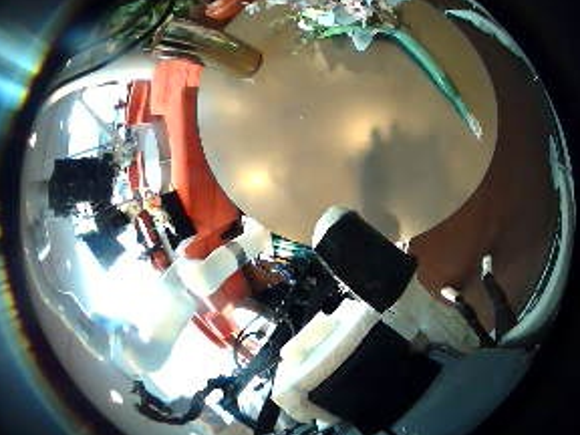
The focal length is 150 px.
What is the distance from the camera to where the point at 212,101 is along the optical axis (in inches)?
15.90

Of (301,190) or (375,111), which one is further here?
(301,190)

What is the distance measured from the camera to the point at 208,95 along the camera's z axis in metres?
0.40

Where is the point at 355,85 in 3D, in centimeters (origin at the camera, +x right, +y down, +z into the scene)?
(13.1, -26.8, 22.7)

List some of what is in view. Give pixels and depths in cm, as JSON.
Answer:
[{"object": "round table", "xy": [361, 146], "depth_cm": 27.0}]

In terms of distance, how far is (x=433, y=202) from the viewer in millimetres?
230

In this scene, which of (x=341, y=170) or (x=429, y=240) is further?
(x=429, y=240)

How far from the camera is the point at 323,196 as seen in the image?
0.35m

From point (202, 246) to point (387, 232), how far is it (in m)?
1.58

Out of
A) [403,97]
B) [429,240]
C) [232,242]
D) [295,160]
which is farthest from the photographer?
[429,240]

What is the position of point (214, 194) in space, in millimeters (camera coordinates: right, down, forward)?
(-571, -171, 1075)

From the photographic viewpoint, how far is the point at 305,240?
16.38 inches

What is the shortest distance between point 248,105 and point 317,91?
0.20 m

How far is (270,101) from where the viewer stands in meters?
0.32

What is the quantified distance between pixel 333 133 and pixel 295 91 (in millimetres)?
141

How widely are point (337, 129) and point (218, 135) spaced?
0.38m

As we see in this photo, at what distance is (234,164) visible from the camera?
0.44m

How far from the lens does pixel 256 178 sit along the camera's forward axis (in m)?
0.42
